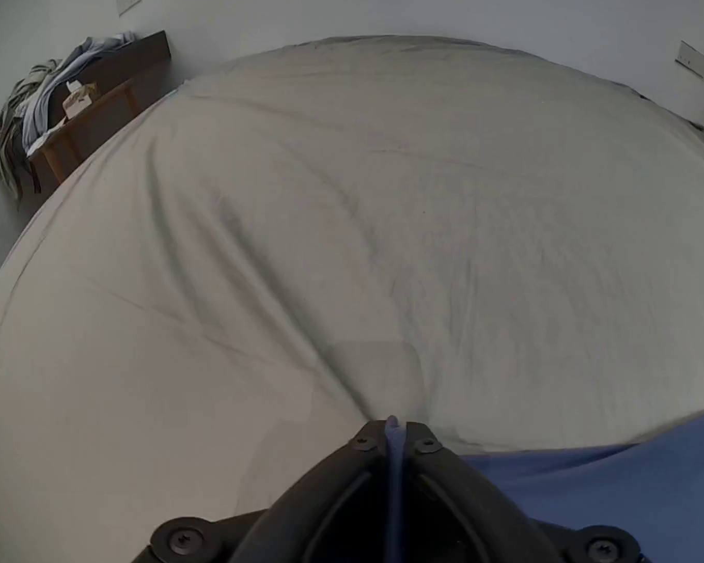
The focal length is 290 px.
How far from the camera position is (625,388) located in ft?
0.33

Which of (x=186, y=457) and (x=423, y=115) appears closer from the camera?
(x=186, y=457)

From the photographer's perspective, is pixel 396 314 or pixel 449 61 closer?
pixel 396 314

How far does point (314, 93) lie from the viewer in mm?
390

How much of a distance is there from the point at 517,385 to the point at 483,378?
1.7cm

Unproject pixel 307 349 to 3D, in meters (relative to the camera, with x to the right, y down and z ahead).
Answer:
(-0.023, 0.033, 0.142)

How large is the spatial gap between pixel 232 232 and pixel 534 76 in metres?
0.67

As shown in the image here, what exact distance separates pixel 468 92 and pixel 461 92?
0.01m

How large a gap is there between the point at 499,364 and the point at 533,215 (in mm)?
121

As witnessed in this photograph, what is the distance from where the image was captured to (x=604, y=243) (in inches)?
6.22

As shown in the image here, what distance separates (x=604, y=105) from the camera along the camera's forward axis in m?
0.37

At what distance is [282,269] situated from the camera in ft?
0.58

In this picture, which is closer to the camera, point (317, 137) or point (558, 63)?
point (317, 137)

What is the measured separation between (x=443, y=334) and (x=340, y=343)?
0.05m

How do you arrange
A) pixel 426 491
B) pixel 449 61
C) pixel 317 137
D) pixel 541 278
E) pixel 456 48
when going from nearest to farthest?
pixel 426 491 < pixel 541 278 < pixel 317 137 < pixel 449 61 < pixel 456 48

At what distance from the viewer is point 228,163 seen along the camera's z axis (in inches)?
10.86

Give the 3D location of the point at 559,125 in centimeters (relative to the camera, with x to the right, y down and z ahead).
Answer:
(25.9, -21.2, 28.3)

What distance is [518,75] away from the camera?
1.465ft

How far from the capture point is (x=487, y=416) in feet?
0.36

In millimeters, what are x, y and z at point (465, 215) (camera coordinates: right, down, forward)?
(75, -46, 186)

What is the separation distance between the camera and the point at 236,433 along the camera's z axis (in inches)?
4.72

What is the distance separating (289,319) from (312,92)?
1.298 feet

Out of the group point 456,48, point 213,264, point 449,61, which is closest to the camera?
point 213,264
